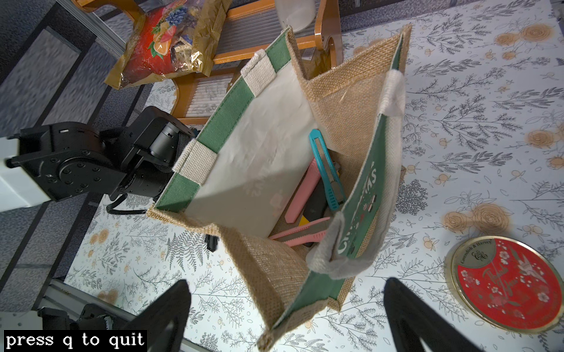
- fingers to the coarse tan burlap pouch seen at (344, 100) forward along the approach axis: 0.18 m
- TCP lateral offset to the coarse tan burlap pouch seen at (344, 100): 0.07 m right
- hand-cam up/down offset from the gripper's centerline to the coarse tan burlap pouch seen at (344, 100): 0.06 m up
